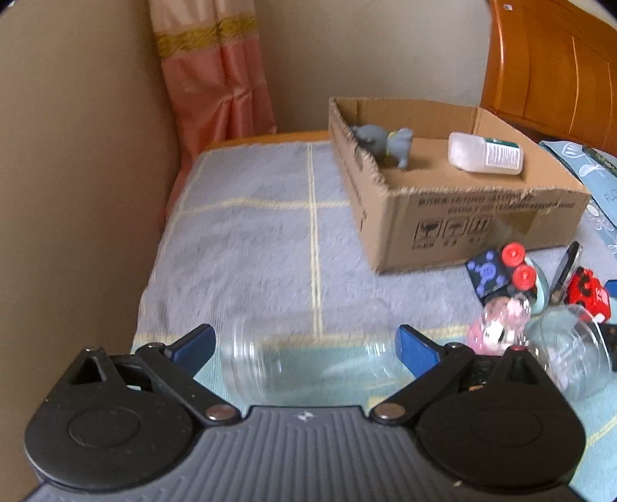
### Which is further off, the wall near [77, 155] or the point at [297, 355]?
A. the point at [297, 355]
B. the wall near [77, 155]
B. the wall near [77, 155]

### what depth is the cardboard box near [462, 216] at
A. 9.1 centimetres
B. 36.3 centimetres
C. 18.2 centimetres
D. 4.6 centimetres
C. 18.2 centimetres

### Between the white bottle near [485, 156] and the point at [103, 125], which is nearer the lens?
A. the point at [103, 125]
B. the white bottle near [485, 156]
B. the white bottle near [485, 156]

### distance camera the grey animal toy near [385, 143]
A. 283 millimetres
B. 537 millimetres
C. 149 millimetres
A. 283 millimetres

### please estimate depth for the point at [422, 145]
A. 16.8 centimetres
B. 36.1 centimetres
B. 36.1 centimetres

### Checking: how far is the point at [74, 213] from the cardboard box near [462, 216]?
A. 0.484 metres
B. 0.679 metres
A. 0.484 metres

